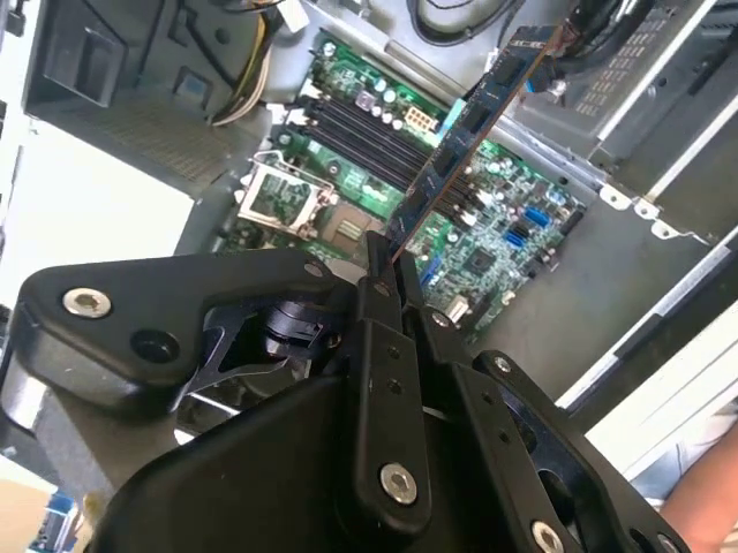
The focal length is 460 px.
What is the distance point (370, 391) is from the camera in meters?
0.078

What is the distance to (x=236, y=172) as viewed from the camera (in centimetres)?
31.0

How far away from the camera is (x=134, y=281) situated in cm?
7.9

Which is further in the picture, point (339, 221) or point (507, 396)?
point (339, 221)

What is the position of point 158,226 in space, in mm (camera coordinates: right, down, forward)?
(-106, -25, 230)

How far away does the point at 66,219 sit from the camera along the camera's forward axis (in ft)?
0.753

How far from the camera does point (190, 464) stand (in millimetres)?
58

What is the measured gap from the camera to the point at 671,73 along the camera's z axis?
335 mm

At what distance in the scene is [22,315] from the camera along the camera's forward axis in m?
0.064

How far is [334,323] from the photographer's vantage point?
0.376 feet

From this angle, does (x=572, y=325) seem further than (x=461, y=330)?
No

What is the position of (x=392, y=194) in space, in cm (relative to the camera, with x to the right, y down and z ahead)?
(2.0, -6.6, 36.9)

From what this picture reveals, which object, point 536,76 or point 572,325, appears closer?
point 536,76

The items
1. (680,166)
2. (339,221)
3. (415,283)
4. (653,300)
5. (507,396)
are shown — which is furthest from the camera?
(339,221)

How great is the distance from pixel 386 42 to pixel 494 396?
0.981 ft

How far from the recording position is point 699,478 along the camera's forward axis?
826 millimetres

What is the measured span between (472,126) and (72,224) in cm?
20.4

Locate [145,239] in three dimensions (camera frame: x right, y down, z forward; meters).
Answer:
(-0.114, -0.019, 0.234)

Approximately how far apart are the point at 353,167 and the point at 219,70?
0.395 feet

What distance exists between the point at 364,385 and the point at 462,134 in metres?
0.101

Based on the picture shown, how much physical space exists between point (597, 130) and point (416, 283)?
0.478 ft

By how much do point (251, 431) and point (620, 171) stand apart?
38.5cm

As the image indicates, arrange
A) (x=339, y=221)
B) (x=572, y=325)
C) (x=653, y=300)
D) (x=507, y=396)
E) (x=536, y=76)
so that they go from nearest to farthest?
(x=507, y=396), (x=653, y=300), (x=536, y=76), (x=572, y=325), (x=339, y=221)
